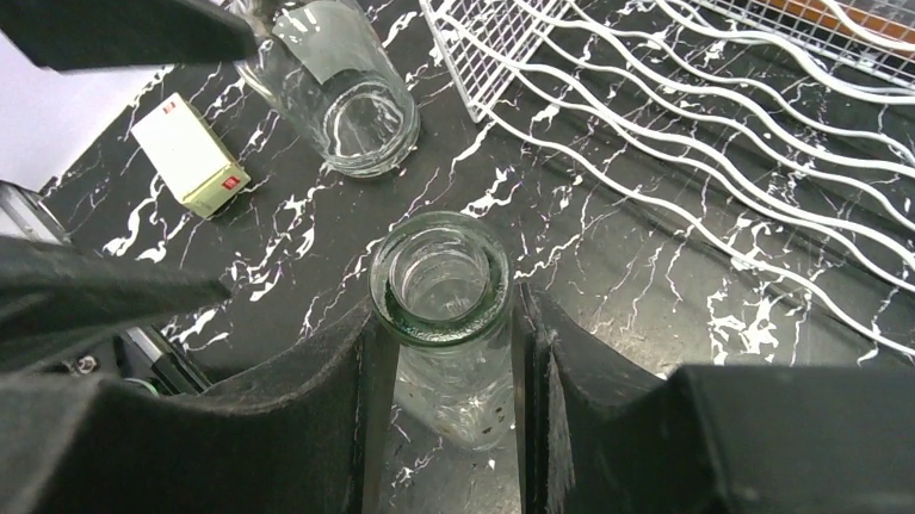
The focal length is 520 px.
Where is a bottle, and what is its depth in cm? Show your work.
Pixel: (322, 73)
Edge pixels: (246, 79), (363, 12)
Span in the image = sqrt((363 - 246)^2 + (79 - 12)^2) = 135 px
Physical span ≈ 8.8 cm
Depth = focal length * physical span / span in the image = 520 * 8.8 / 135 = 33.9 cm
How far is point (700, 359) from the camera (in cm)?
35.0
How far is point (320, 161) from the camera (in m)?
0.463
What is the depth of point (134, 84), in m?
0.542
